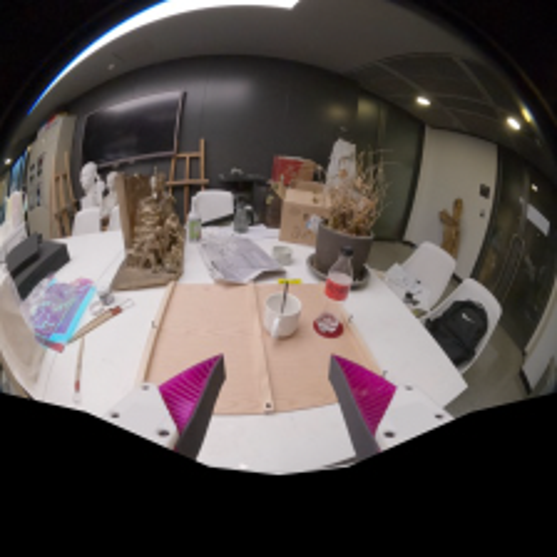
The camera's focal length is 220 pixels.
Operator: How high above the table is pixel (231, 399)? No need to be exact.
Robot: Its height is 0 centimeters.
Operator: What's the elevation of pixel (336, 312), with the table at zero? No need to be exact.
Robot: It's 8 centimeters up.
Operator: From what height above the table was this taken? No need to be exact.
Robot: The camera is at 42 centimeters.
